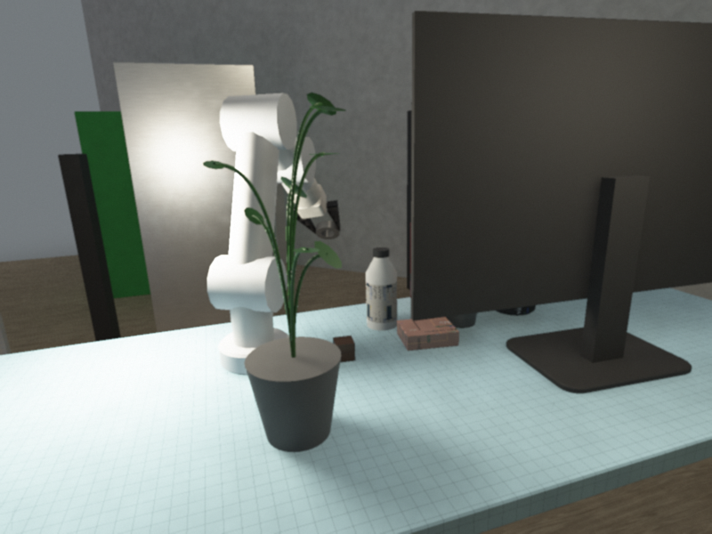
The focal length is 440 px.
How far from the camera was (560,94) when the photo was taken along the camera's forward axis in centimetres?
56.3

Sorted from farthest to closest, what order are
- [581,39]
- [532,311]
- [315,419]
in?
[532,311]
[581,39]
[315,419]

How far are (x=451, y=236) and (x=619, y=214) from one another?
0.24 metres

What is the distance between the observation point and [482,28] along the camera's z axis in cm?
51.8

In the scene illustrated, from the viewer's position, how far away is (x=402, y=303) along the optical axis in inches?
37.56

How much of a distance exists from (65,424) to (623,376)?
29.40 inches

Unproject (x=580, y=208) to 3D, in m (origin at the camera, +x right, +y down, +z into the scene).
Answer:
(0.312, -0.081, 0.615)

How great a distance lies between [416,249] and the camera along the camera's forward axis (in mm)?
569

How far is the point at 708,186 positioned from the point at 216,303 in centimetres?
75.8

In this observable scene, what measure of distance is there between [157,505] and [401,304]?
23.94 inches

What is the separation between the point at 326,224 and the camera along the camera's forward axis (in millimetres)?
1065

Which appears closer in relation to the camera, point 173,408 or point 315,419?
point 315,419

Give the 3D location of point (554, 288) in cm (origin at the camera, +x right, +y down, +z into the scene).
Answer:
(28.6, 3.1, 63.8)

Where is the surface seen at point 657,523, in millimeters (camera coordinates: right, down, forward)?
(833, 710, 1223)

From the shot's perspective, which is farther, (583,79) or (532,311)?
(532,311)

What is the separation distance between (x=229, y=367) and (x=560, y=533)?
1080 millimetres

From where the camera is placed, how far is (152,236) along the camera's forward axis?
1713 millimetres

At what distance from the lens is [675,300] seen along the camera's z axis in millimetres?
922

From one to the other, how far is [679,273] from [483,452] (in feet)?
1.50

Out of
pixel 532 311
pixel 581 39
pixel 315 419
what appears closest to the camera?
pixel 315 419

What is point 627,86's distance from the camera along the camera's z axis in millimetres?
584

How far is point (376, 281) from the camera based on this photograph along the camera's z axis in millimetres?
794
